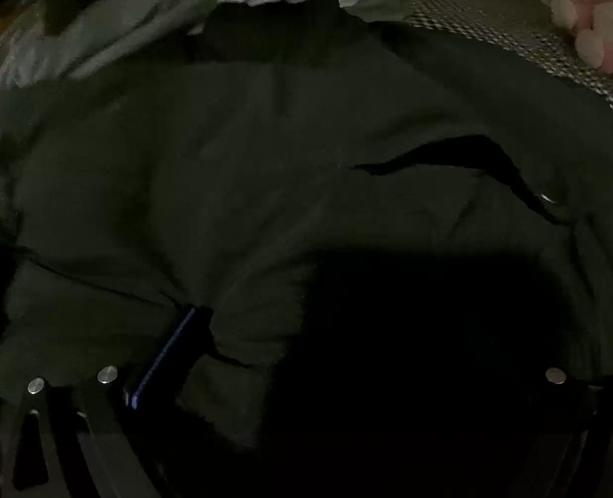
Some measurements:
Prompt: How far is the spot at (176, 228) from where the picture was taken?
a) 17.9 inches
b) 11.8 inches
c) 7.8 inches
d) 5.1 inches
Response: d) 5.1 inches

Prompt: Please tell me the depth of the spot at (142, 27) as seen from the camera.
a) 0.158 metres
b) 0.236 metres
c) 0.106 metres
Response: b) 0.236 metres

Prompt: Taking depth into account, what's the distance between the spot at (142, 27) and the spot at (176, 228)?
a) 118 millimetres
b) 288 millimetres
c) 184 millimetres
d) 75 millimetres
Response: b) 288 millimetres

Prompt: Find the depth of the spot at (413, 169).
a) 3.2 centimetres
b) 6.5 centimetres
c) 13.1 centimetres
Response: c) 13.1 centimetres

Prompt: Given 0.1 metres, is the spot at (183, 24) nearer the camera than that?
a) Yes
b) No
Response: b) No

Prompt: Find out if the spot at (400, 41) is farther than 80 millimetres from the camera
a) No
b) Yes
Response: b) Yes

